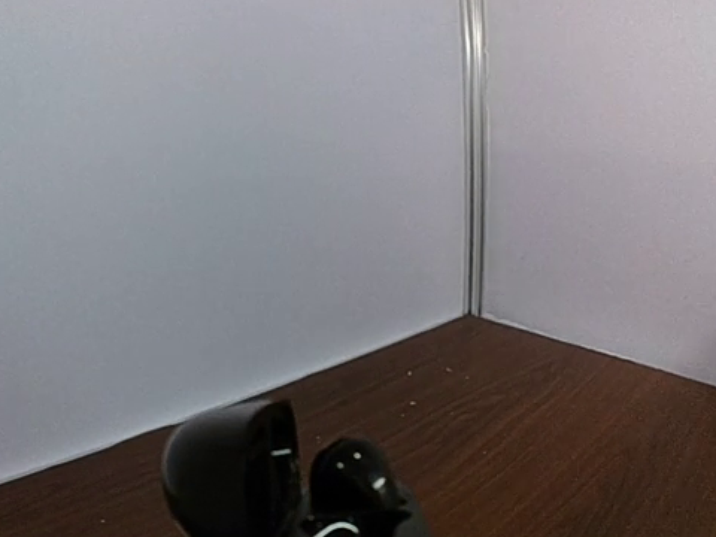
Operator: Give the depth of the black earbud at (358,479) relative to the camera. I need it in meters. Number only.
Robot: 0.072
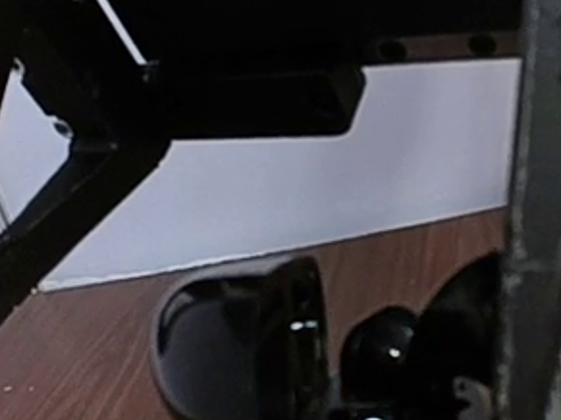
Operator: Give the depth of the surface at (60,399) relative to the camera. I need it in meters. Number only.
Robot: 0.594
